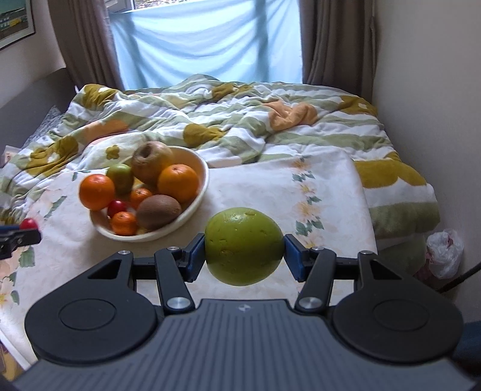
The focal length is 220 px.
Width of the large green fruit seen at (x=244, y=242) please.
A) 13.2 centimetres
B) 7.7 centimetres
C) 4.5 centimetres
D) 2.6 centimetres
C) 4.5 centimetres

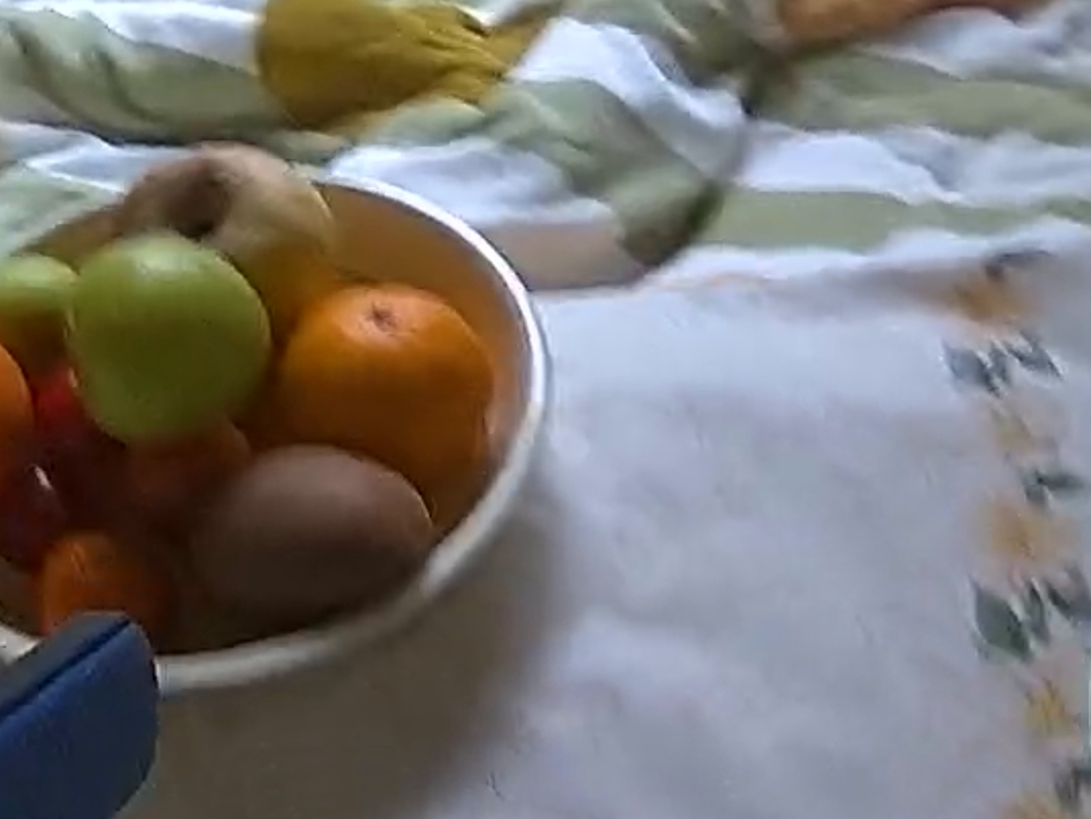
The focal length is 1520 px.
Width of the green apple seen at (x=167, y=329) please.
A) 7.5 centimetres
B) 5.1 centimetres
B) 5.1 centimetres

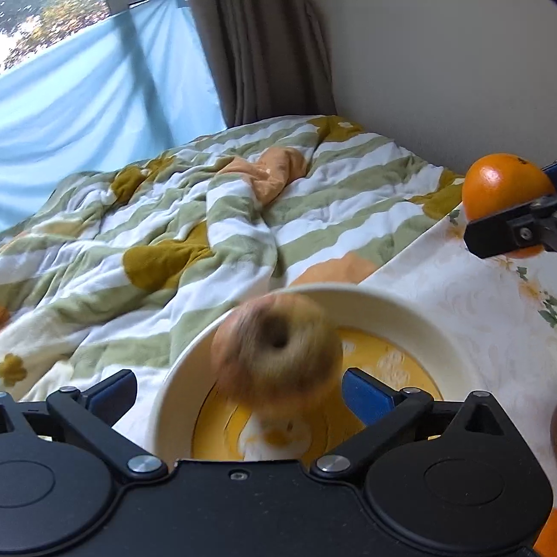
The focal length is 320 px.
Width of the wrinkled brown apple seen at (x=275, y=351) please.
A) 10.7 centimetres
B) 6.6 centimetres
B) 6.6 centimetres

